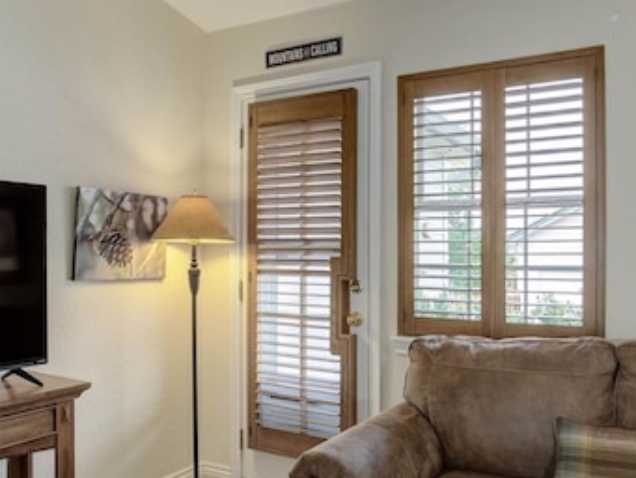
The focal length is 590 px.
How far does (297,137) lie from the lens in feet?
10.5

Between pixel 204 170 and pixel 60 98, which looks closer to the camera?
pixel 60 98

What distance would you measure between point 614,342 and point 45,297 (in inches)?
89.1

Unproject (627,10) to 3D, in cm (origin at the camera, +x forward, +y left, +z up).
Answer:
(236, -130, 96)

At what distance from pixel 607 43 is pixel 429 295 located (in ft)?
4.47

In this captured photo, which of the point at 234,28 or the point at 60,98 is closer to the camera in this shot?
the point at 60,98

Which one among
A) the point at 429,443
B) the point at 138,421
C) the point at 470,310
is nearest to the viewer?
the point at 429,443

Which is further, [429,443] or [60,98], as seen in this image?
[60,98]

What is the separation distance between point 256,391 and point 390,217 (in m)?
1.27

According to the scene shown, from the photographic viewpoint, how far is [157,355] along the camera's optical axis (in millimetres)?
3318

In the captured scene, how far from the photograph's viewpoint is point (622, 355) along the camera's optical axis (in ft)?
6.69

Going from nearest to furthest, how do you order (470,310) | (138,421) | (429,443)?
(429,443) → (470,310) → (138,421)

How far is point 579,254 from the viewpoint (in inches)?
96.0

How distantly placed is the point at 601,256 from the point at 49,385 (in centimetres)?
228

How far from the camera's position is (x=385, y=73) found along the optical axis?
2.96 m

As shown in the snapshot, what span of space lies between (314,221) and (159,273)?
902 millimetres

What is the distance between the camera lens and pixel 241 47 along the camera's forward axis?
11.4 ft

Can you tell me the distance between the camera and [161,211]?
3.29 metres

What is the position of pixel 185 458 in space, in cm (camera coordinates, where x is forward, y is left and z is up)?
(350, 76, -129)

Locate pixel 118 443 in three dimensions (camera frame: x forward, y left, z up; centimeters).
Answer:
(308, 100, -105)

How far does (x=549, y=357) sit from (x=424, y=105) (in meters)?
1.37

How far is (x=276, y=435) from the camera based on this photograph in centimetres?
323

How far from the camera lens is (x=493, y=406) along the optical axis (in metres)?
2.12
